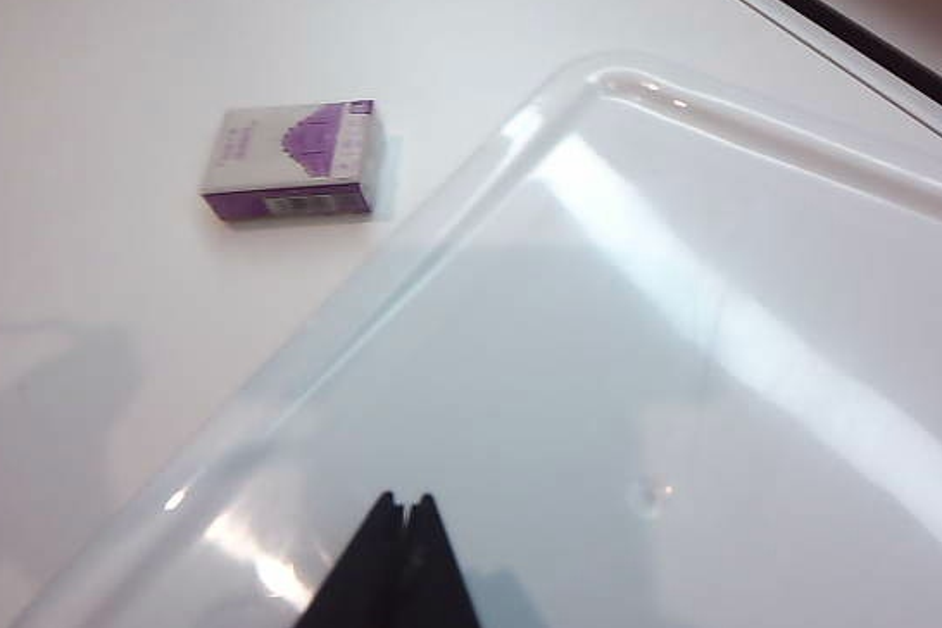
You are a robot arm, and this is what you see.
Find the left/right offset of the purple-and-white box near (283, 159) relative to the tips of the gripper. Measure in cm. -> 9 to the left
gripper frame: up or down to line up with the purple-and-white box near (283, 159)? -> down
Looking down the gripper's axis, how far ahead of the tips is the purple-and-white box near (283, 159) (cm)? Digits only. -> 26
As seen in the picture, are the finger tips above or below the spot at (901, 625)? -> above
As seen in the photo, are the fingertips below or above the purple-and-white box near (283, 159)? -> below
